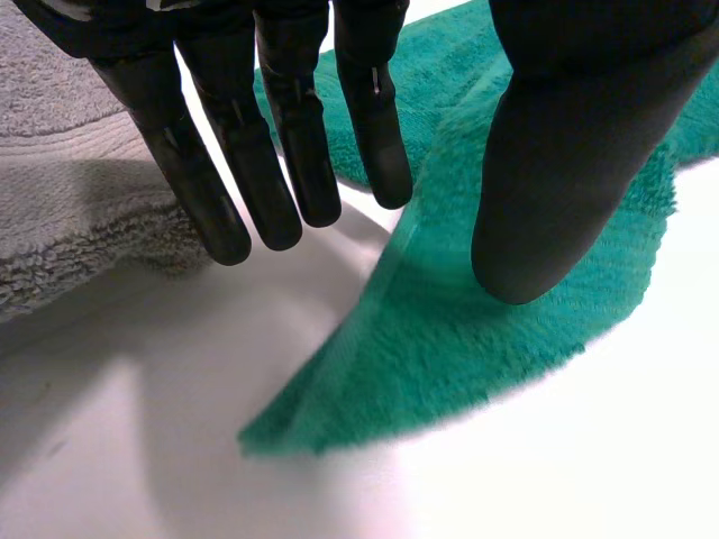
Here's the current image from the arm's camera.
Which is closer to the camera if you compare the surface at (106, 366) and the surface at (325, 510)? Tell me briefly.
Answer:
Looks like the surface at (325, 510).
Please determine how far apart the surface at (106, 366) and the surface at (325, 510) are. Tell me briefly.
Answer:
roughly 3.3 in
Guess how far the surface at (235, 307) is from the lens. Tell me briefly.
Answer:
Somewhere near 6.3 in.
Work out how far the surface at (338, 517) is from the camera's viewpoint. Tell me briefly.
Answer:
Maybe 4.8 in.
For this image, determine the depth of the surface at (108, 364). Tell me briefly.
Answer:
Approximately 5.7 in.
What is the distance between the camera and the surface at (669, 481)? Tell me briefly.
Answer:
5.3 in or so.
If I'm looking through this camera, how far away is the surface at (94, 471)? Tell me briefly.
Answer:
4.8 in.
